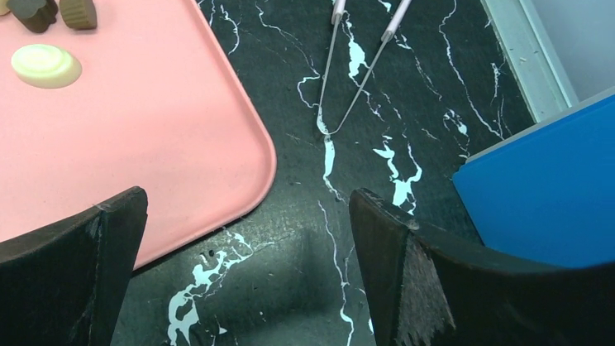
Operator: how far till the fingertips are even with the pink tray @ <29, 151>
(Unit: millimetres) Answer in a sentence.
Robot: In the gripper's forward direction, the gap from the tips to the pink tray @ <29, 151> measures 54 millimetres.
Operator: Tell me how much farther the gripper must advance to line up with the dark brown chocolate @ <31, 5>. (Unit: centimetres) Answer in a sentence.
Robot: Measured along the approach axis, the fingertips are short of the dark brown chocolate @ <31, 5> by 13.1 centimetres.
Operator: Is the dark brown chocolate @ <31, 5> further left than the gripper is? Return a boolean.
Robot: True
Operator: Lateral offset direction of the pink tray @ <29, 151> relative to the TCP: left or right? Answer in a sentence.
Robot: To reach the pink tray @ <29, 151>, the hand has to go left.
